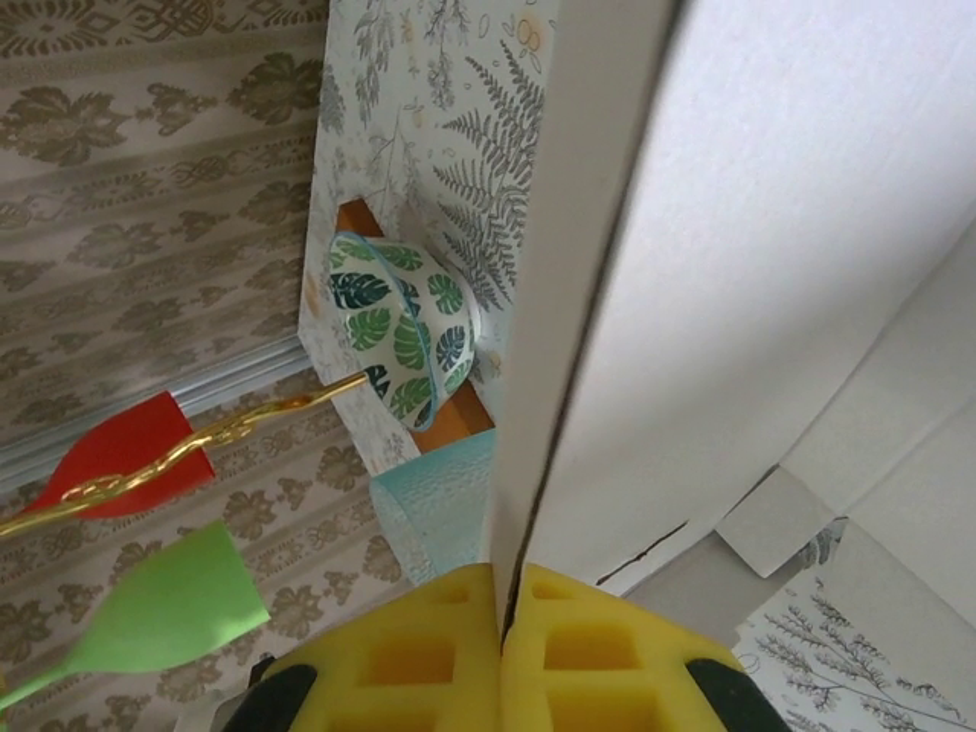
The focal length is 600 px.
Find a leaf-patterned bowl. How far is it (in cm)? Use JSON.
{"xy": [424, 305], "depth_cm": 30.0}
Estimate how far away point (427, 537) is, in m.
0.274
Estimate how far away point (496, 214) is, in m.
0.295
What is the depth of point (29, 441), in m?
0.712
